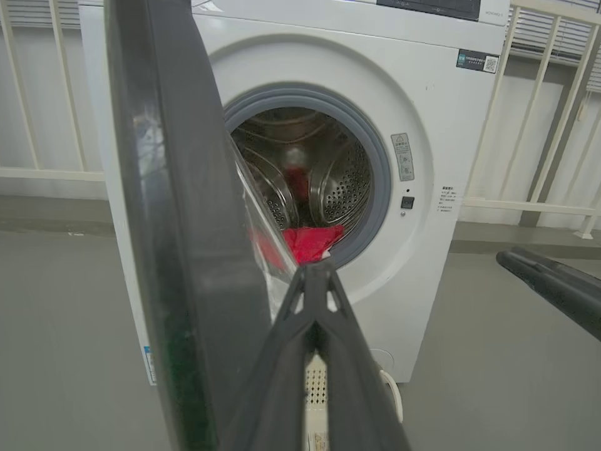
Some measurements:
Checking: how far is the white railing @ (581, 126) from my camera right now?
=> 1.447 m.
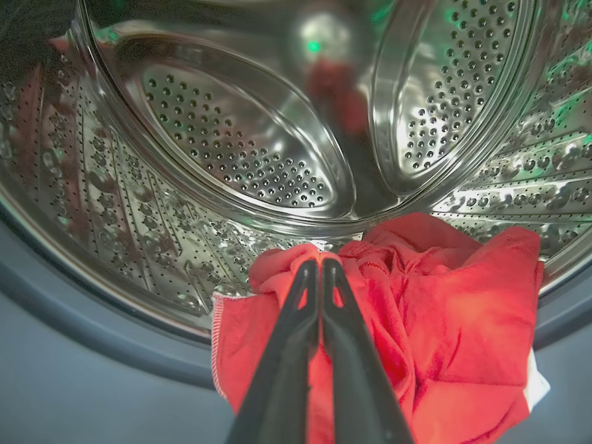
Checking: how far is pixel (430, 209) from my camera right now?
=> 0.419 m.
